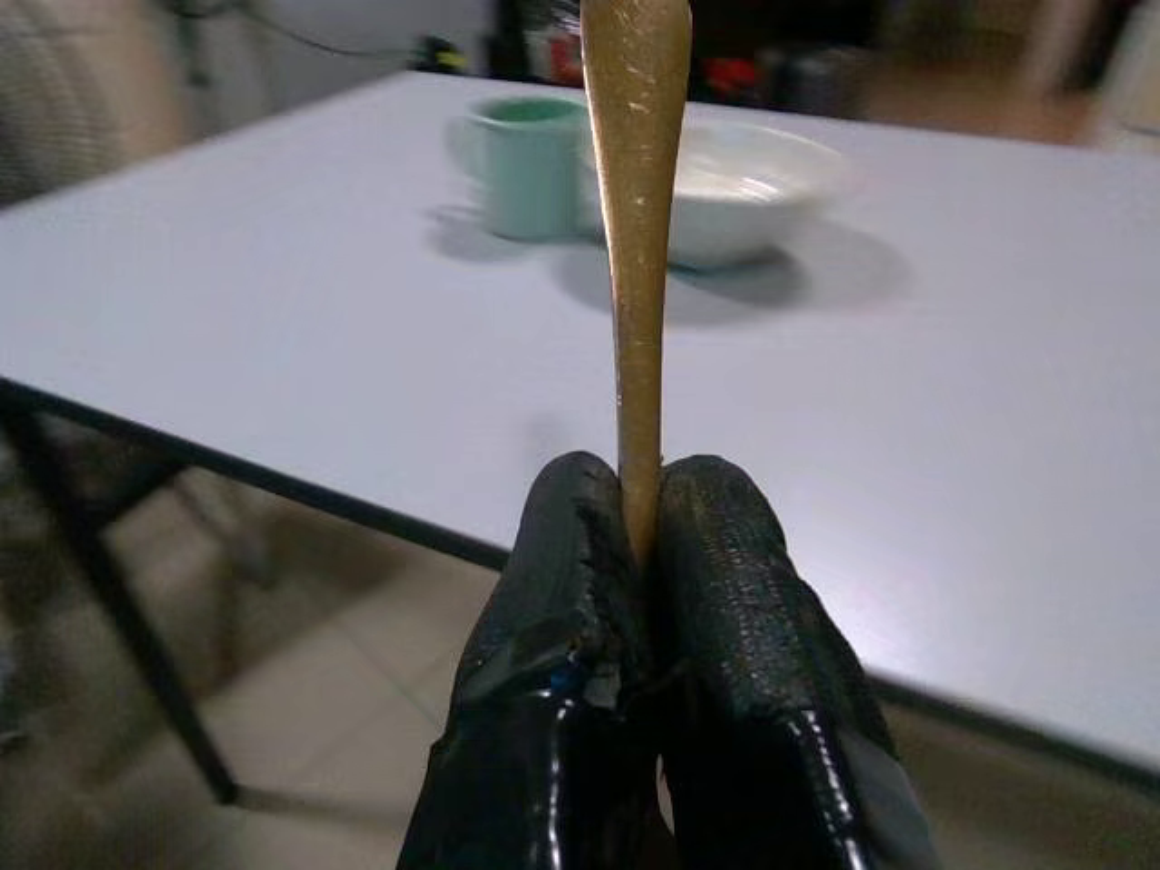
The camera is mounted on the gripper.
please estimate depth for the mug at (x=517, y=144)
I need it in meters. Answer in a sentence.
Seen from the camera, the mug at (x=517, y=144) lies at a depth of 0.430 meters.

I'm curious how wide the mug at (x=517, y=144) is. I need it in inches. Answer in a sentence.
The width across the mug at (x=517, y=144) works out to 2.8 inches.

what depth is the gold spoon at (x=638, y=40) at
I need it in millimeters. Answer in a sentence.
In this image, the depth of the gold spoon at (x=638, y=40) is roughly 94 millimeters.

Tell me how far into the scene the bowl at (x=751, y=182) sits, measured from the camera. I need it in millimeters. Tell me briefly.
The bowl at (x=751, y=182) is at a depth of 464 millimeters.

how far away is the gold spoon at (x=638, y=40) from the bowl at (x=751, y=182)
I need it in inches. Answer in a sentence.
The real-world distance between the bowl at (x=751, y=182) and the gold spoon at (x=638, y=40) is approximately 15.7 inches.

